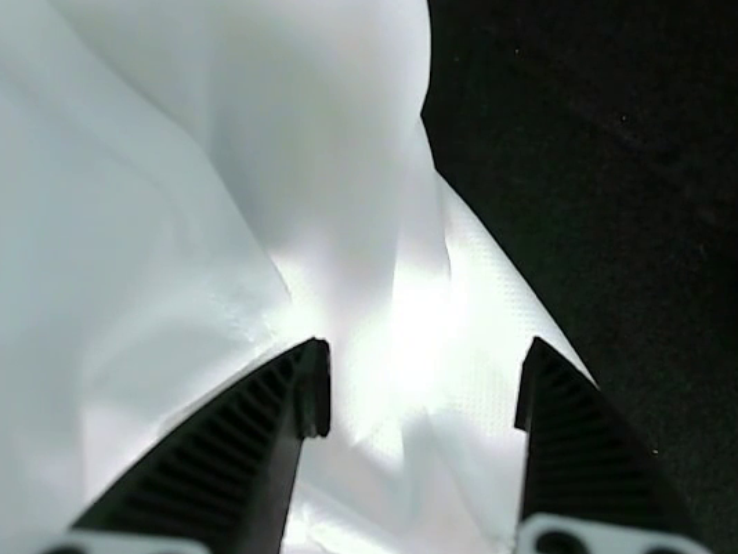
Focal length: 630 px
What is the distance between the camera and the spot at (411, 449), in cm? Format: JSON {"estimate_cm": 16.5}
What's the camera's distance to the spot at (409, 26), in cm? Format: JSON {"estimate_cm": 16.2}
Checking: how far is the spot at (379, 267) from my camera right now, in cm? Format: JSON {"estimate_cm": 15.9}
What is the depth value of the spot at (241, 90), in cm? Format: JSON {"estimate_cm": 15.4}
